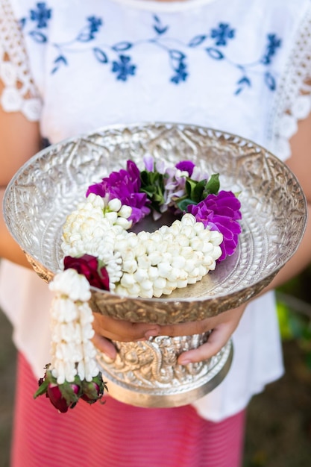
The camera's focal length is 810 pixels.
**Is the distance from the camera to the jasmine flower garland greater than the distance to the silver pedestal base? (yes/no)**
No

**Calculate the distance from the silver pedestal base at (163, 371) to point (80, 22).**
34.3 cm

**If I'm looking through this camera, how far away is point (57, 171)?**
69.9 cm

